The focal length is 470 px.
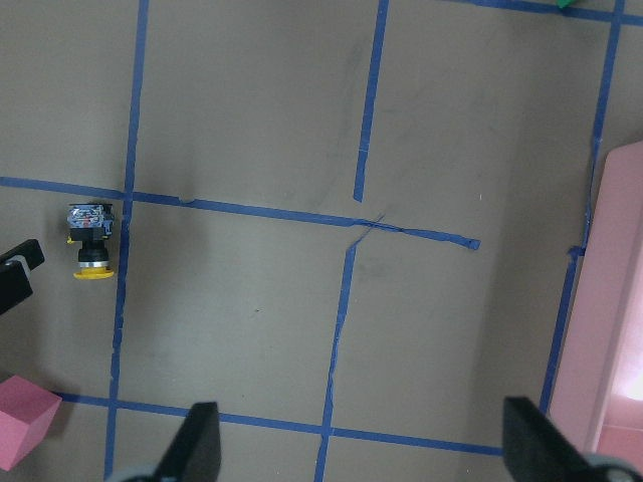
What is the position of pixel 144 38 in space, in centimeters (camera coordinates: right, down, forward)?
(-18.3, -21.0, 47.8)

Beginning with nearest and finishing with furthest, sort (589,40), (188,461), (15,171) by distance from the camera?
(188,461)
(589,40)
(15,171)

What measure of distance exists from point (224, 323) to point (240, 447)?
145 millimetres

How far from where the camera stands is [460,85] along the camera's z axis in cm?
47.6

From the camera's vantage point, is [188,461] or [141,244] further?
[141,244]

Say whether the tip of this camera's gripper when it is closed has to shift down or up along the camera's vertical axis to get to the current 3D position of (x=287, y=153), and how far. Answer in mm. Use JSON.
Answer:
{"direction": "up", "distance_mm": 152}

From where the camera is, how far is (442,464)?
20.71 inches

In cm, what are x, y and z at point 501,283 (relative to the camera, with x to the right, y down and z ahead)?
(19.2, 4.4, 50.0)

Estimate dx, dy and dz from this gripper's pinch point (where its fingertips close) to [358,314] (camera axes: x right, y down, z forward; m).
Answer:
(0.026, 0.021, 0.347)

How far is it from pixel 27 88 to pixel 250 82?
0.236 m

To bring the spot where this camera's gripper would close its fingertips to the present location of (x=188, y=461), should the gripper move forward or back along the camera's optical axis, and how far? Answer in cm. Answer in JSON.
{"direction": "back", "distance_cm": 4.7}

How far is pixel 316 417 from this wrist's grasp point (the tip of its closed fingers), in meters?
0.388

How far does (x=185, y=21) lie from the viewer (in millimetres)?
475

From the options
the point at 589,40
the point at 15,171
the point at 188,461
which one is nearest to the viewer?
the point at 188,461

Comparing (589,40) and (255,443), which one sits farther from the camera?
(255,443)

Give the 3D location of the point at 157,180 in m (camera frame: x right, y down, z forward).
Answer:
(-0.176, -0.066, 0.496)

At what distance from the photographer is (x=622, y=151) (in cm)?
45.3

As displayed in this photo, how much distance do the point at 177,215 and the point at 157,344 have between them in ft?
0.481

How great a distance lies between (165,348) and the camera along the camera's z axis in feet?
1.699

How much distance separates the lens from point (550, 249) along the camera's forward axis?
495 mm

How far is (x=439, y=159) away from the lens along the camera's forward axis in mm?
486

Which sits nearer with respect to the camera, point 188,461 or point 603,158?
point 188,461

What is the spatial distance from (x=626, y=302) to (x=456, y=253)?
0.520ft

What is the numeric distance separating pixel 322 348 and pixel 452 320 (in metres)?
0.145

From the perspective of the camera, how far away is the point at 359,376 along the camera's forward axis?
0.516 meters

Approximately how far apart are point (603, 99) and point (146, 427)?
1.988 feet

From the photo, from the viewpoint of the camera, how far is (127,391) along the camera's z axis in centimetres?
52.5
